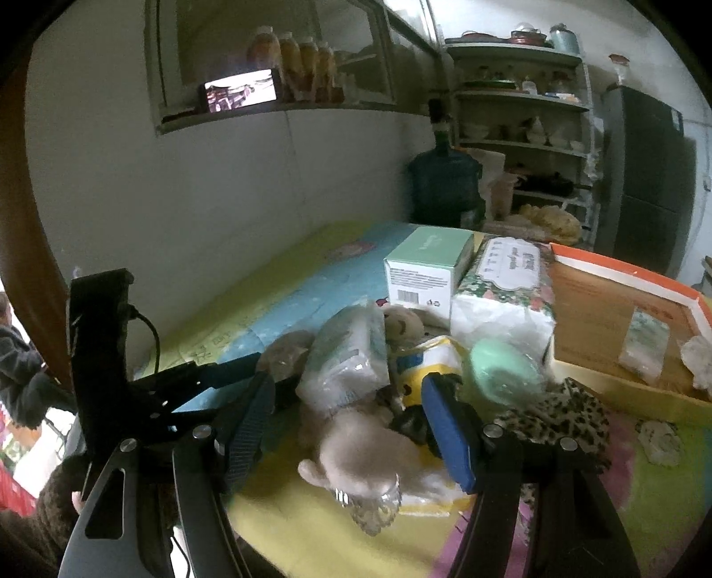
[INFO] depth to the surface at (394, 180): 85.9cm
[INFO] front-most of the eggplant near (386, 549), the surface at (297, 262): not in this picture
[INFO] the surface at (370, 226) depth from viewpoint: 52.0cm
